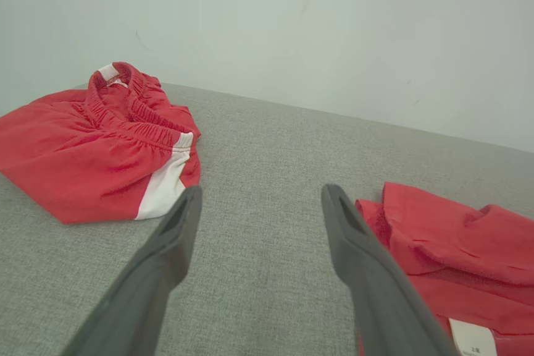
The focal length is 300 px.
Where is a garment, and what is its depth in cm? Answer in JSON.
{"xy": [94, 147], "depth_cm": 21.4}
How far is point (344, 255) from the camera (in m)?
0.084
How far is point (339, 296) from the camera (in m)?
0.195
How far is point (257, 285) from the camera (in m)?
0.194
